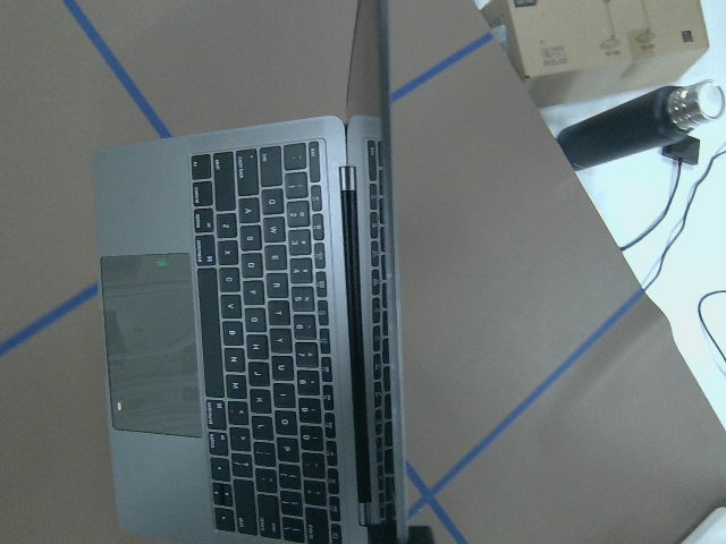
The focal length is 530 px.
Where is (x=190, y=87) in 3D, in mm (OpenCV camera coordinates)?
(-175, -189, 534)

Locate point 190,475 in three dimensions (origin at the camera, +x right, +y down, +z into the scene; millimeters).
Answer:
(-129, 150, 391)

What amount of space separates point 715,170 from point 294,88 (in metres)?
0.769

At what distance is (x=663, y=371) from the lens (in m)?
0.720

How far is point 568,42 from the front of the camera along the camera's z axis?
71.0 centimetres

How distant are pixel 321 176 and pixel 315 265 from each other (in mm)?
57

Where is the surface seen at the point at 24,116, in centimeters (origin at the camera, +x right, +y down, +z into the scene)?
(-31.3, -14.6, 48.4)

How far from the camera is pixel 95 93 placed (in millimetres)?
504

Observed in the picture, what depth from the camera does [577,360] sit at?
676 millimetres

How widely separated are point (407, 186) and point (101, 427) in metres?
0.404

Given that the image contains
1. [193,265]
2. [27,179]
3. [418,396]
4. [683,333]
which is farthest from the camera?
[683,333]

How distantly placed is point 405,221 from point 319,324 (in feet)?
0.961

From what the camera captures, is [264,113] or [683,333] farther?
[683,333]

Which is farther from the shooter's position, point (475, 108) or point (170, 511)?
point (475, 108)

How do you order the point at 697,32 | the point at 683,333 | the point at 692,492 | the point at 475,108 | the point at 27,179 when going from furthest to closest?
the point at 683,333
the point at 697,32
the point at 692,492
the point at 475,108
the point at 27,179

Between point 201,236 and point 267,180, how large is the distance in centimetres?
6.7

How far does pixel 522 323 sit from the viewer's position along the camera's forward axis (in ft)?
2.138

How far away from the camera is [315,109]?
0.576 metres

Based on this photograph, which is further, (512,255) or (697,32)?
(697,32)

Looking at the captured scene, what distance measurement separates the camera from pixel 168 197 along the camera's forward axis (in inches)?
15.05

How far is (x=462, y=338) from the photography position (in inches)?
24.59

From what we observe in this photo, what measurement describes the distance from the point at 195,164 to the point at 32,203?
21.8 cm

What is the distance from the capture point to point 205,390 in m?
0.381
